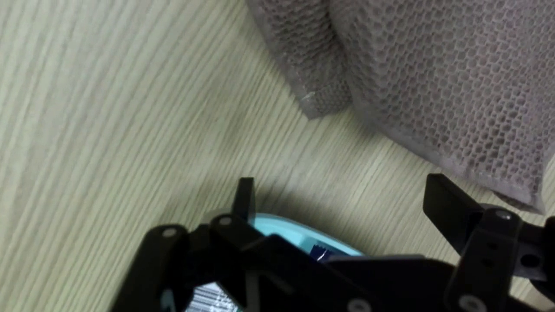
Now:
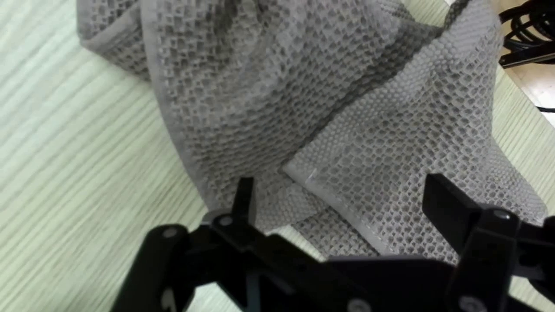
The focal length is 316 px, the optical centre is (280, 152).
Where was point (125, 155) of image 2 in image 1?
[219, 52]
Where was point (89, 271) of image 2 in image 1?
[211, 156]
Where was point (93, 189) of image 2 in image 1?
[200, 86]
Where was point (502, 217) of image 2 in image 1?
on the gripper
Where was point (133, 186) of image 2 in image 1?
[231, 79]
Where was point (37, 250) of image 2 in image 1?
[169, 143]
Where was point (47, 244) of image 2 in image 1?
[176, 138]
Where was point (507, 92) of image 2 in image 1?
out of view
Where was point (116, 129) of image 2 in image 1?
[208, 29]
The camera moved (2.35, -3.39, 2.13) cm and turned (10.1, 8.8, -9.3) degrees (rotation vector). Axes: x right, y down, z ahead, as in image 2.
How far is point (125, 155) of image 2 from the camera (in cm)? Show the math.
Match in image 1: (219, 52)
Lens distortion: small
Without the rotation = (219, 52) rotated by (-10.1, -8.8, 9.3) degrees = (183, 96)
Parallax in y = 96 - 155 = -59 px
Pixels from centre = 96 - 152 = -56 px
Depth = (focal length * move down - pixels from centre * move ahead) / parallax = (316 * (-3.39) - (-56) * 2.13) / (-59) = (-1071.24 - (-119.28)) / (-59) = -951.96 / (-59) = 16.1 cm
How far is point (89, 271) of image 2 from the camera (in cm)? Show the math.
Match in image 1: (211, 156)
Lens distortion: small
Without the rotation = (211, 156) rotated by (-10.1, -8.8, 9.3) degrees = (152, 198)
Parallax in y = 198 - 271 = -73 px
Pixels from centre = 198 - 152 = 46 px
Depth = (focal length * move down - pixels from centre * move ahead) / parallax = (316 * (-3.39) - 46 * 2.13) / (-73) = (-1071.24 - 97.98) / (-73) = -1169.22 / (-73) = 16.0 cm
